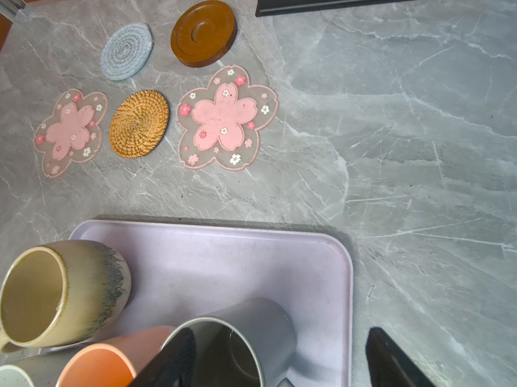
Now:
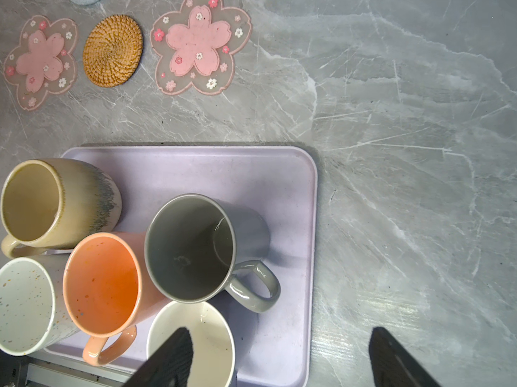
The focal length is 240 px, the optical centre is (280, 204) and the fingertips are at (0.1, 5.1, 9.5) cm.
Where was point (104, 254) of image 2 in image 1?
[102, 368]
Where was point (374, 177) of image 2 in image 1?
[420, 274]
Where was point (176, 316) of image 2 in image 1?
out of view
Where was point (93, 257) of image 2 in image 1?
[88, 371]
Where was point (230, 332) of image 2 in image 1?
out of view
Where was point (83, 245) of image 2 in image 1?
[79, 358]
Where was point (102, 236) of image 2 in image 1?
[101, 348]
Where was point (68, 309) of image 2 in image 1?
out of view
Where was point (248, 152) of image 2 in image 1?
[273, 235]
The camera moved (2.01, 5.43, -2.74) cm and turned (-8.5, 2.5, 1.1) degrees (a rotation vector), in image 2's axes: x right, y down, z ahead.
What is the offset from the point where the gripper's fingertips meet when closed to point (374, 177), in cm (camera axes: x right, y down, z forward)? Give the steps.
Same point in image 1: (420, 274)
Lens distortion: small, but non-square pixels can throw off triangulation
Depth by eye ≈ 27.8 cm
Right of the camera ≈ 10.9 cm
Down from the camera ≈ -2.9 cm
Offset = (right, down, depth) - fingertips = (10.9, -2.9, 27.8) - (0.1, 5.1, 9.5) = (10.8, -8.0, 18.3) cm
Between the fingers? no
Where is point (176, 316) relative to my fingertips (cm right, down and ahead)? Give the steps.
Same point in image 1: out of view, so can't triangulate
Depth by eye ≈ 24.1 cm
Right of the camera ≈ -10.5 cm
Down from the camera ≈ 10.5 cm
Offset = (right, down, depth) - fingertips = (-10.5, 10.5, 24.1) - (0.1, 5.1, 9.5) = (-10.6, 5.4, 14.6) cm
Between the fingers? no
